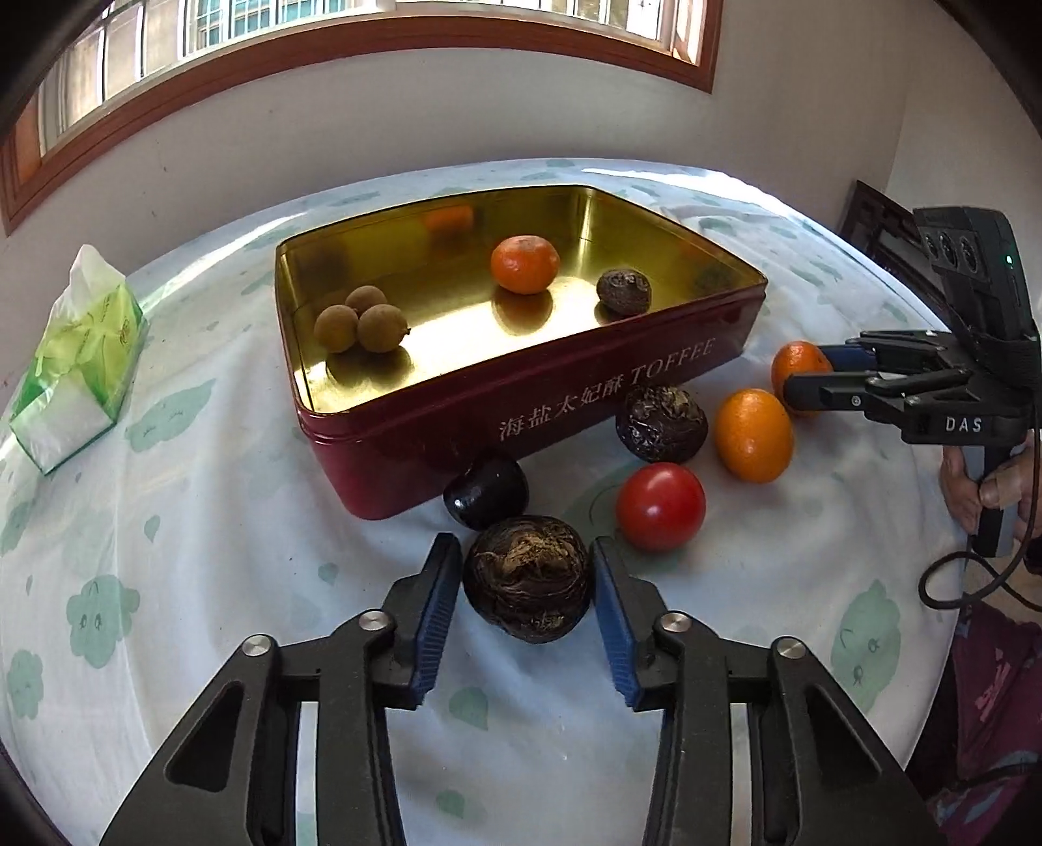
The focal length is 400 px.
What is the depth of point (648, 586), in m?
0.092
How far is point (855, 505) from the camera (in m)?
0.144
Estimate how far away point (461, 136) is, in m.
0.551
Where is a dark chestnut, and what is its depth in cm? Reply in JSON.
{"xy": [526, 568], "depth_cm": 10.2}
